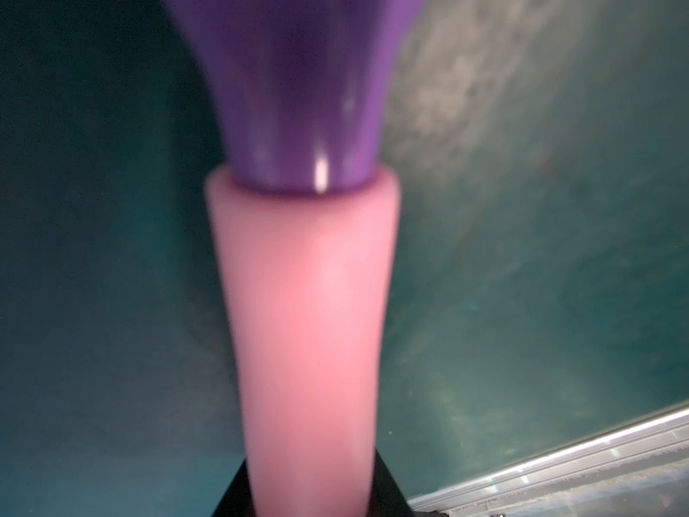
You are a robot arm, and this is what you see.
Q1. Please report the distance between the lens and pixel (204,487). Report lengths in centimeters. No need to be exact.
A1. 13 cm

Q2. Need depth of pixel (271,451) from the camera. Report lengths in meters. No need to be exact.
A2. 0.07 m

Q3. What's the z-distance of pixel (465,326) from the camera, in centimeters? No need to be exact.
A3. 7 cm

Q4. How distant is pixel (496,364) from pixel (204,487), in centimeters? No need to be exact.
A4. 15 cm

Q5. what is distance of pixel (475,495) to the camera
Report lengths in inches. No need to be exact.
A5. 8 in

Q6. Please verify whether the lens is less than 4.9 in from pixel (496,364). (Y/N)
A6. Y

